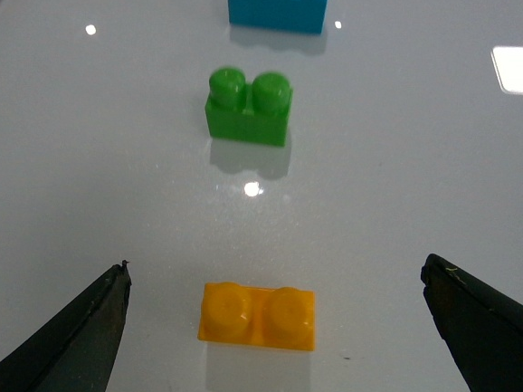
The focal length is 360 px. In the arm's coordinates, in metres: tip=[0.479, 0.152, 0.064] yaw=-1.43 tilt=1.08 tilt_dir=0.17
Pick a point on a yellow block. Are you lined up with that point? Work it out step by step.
Yellow block: at (258, 318)
Where the gripper would land, going straight down: (253, 326)
Offset right in the image ≈ 0.003 m
Offset up in the image ≈ 0.005 m
Image right, in the arm's axes = (cos(yaw), sin(yaw)) = (cos(-1.43), sin(-1.43)) = (0.140, -0.990)
Image up, in the arm's axes = (-sin(yaw), cos(yaw)) = (0.990, 0.140)
Move = offset right × image right + offset up × image up = 0.003 × (0.140, -0.990) + 0.005 × (0.990, 0.140) = (0.005, -0.002) m
Goal = tip + move = (0.479, 0.152) + (0.005, -0.002) = (0.484, 0.150) m
Length of the move = √(0.005² + (-0.002)²) = 0.005 m
Lined up (within 0.02 m)? 0.005 < 0.02, so yes
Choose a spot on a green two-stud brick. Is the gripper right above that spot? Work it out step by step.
Green two-stud brick: at (249, 108)
Where the gripper would land, going straight down: (253, 326)
Offset right in the image ≈ -0.001 m
Offset up in the image ≈ 0.156 m
Image right, in the arm's axes = (cos(yaw), sin(yaw)) = (cos(-1.43), sin(-1.43)) = (0.140, -0.990)
Image up, in the arm's axes = (-sin(yaw), cos(yaw)) = (0.990, 0.140)
Move = offset right × image right + offset up × image up = -0.001 × (0.140, -0.990) + 0.156 × (0.990, 0.140) = (0.154, 0.023) m
Goal = tip + move = (0.479, 0.152) + (0.154, 0.023) = (0.633, 0.175) m
Length of the move = √(0.154² + 0.023²) = 0.156 m
Lined up (within 0.02 m)? 0.156 ≥ 0.02, so no
